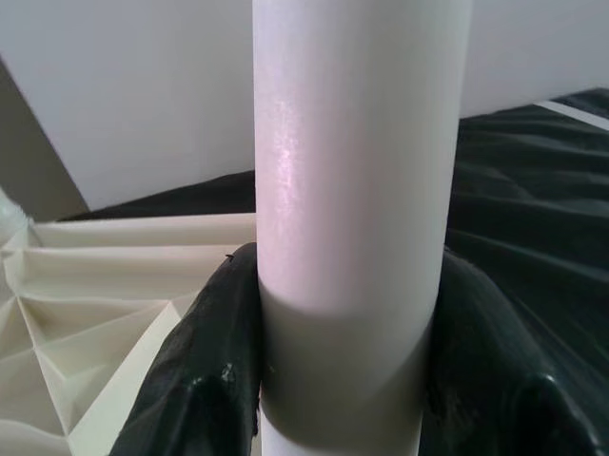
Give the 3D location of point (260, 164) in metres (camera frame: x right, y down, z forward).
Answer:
(-0.008, -0.011, 0.070)

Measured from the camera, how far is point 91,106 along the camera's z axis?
0.506m

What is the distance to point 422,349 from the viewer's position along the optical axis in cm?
6.9

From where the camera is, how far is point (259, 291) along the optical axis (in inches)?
2.94

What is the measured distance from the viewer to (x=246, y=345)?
0.063 metres

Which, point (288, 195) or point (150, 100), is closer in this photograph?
point (288, 195)

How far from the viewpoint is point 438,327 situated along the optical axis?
0.068 m

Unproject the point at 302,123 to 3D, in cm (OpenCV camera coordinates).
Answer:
(0.0, -1.6, 6.1)

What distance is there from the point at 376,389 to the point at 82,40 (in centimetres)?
55.8

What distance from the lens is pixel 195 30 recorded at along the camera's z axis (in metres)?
0.460

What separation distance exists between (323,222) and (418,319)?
24 millimetres

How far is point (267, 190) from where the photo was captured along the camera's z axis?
2.68 inches

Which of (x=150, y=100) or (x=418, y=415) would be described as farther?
(x=150, y=100)

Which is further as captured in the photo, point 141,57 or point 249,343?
point 141,57

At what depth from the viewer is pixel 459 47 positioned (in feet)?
0.201

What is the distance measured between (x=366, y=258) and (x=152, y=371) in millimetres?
39

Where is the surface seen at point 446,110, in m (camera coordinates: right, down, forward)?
(0.023, -0.019, 0.062)

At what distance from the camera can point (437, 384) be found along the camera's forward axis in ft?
0.219

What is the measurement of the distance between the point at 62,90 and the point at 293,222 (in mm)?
566

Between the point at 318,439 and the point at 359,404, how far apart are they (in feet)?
0.040

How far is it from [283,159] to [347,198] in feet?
0.043
